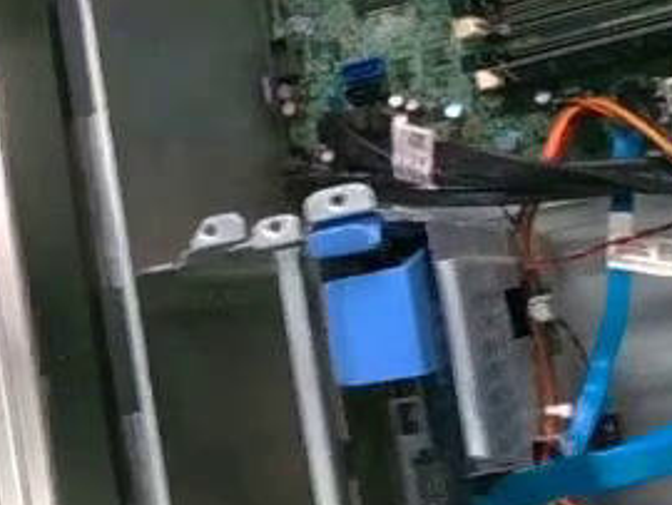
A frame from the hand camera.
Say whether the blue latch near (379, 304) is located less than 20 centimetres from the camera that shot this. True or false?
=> False.
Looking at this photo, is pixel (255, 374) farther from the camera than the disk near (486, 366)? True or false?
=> True.
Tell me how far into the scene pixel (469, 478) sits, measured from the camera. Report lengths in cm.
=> 24.4 centimetres.
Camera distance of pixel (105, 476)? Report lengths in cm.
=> 25.1 centimetres.
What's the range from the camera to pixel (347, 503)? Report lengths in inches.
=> 9.7 inches.
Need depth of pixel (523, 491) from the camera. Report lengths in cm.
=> 18.8 centimetres.
